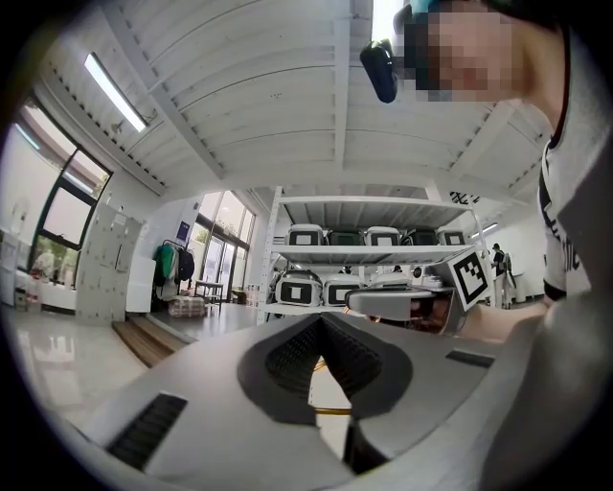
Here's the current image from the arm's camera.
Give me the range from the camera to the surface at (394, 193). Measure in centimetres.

Its depth is about 361.3 centimetres.

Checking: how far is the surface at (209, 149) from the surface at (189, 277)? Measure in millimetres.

Estimated: 2465 millimetres.

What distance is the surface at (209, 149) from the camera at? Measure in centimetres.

Somewhere near 156.8 centimetres.

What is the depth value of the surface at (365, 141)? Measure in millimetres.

1528 millimetres.

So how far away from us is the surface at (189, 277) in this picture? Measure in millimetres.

Maybe 2431 millimetres.

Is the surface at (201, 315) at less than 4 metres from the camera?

Yep.

